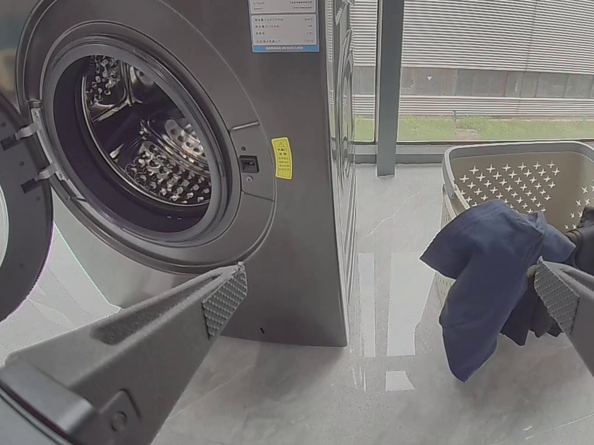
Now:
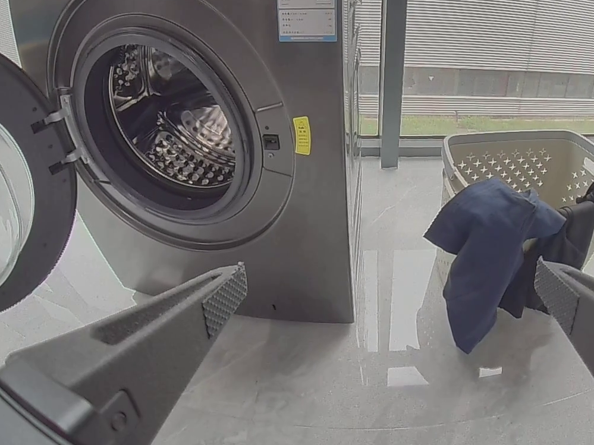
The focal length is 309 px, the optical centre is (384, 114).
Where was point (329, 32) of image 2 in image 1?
[310, 40]
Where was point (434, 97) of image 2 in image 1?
[432, 97]
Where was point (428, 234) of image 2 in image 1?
[425, 257]
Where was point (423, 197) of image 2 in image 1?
[421, 208]
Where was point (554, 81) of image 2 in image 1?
[556, 85]
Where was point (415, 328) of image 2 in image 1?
[413, 348]
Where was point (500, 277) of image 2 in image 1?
[502, 305]
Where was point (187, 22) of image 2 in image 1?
[152, 30]
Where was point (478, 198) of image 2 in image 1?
[479, 222]
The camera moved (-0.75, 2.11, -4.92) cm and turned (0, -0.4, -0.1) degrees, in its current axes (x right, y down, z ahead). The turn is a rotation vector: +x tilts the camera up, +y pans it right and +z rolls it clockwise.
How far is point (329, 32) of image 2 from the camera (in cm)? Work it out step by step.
Same point in image 1: (310, 40)
Lens distortion: small
Corrected for the turn = (310, 40) rotated by (0, 0.4, 0.1) degrees = (312, 40)
Shift in x = 312 - 329 = -17 px
Pixels from centre = 312 - 384 = -72 px
Depth = (focal length · move right - pixels from centre · move ahead) / shift = (309 · (-0.75) - (-72) · (-4.92)) / (-17) = (-231.75 - 354.24) / (-17) = -585.99 / (-17) = 34.5 cm
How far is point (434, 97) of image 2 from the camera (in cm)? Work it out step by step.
Same point in image 1: (432, 97)
Lens distortion: small
Corrected for the turn = (432, 97) rotated by (0, 0.4, 0.1) degrees = (434, 97)
Shift in x = 434 - 434 = 0 px, too small to triangulate
Estimated depth ≈ 124.5 cm
